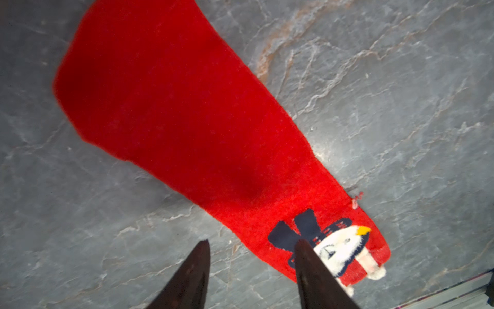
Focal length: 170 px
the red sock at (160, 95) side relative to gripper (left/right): left
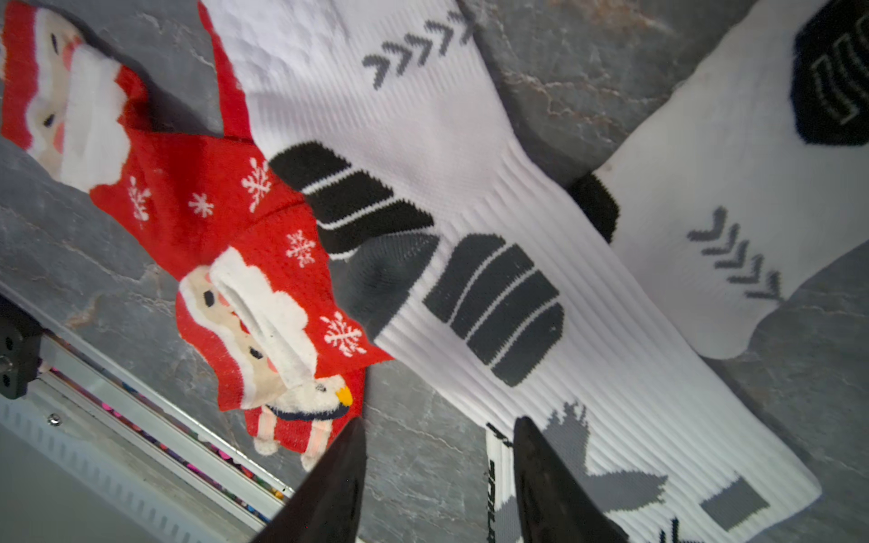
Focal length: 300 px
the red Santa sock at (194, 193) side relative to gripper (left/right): left
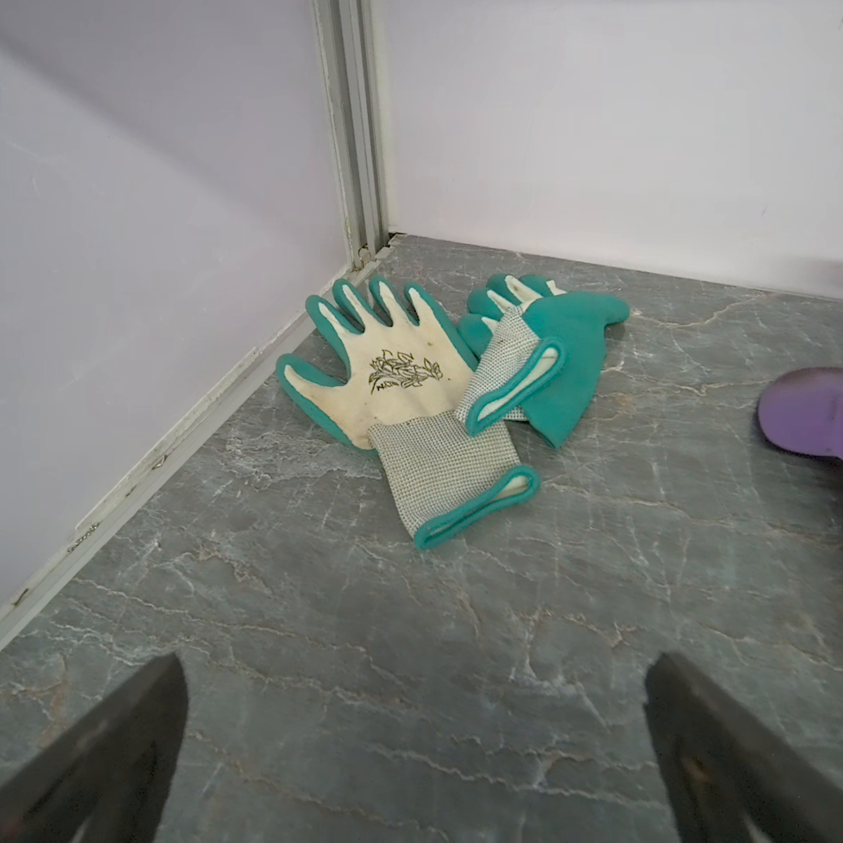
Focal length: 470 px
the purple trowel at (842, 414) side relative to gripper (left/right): right
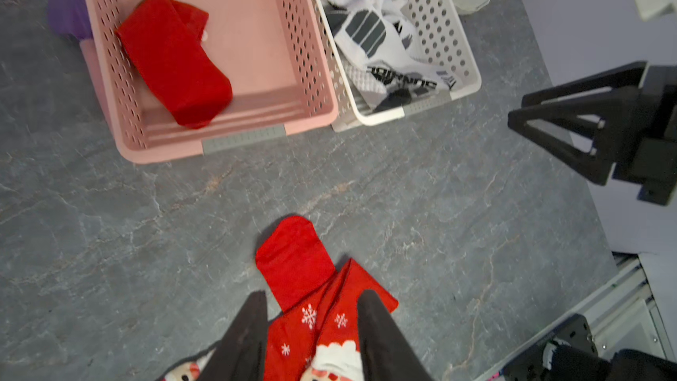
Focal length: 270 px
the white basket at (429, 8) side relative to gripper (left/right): right
